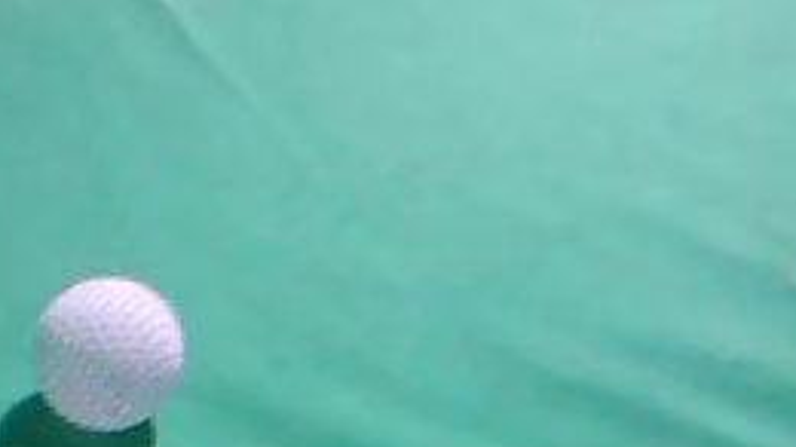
Planning a pinch grasp: is the white dimpled ball @ x=111, y=332 narrower than the 1.7 cm finger gap? (Y/N)
N
From the camera's point of view, which is nearer: the white dimpled ball @ x=111, y=332 or the green table cloth @ x=668, y=179?
The white dimpled ball is the nearer one.
I want to know how far the green table cloth @ x=668, y=179 is from the white dimpled ball @ x=111, y=332.
Best guess: 22.0 cm.
